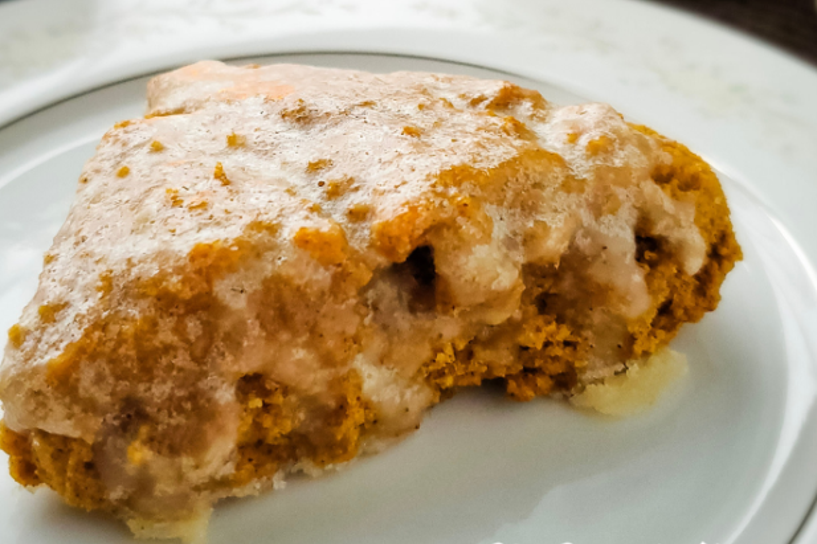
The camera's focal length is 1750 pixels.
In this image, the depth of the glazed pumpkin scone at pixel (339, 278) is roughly 11.0 inches.
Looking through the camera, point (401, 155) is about 11.5 inches away.
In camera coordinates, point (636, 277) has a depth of 11.6 inches.
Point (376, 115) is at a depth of 11.9 inches.
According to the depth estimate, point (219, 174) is 11.4 inches from the camera.
